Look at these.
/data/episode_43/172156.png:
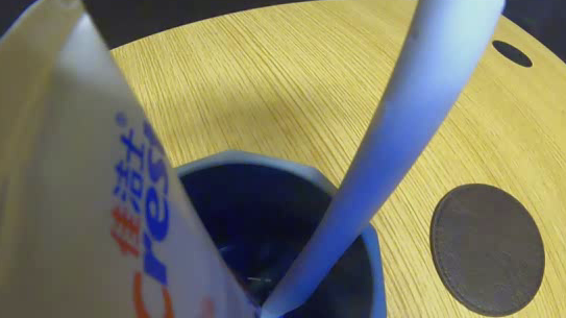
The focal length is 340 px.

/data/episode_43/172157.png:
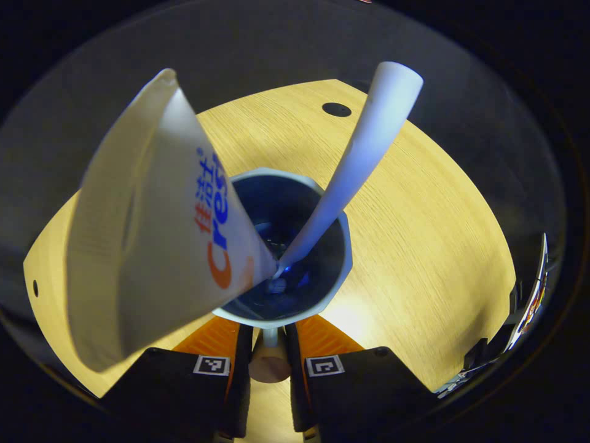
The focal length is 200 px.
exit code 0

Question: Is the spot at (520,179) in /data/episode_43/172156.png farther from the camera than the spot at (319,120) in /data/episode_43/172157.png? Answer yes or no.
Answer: no

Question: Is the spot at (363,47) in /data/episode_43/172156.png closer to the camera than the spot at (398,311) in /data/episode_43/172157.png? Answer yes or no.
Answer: no

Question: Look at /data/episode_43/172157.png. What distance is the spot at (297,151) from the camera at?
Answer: 297 mm

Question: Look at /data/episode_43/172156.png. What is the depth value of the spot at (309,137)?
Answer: 276 mm

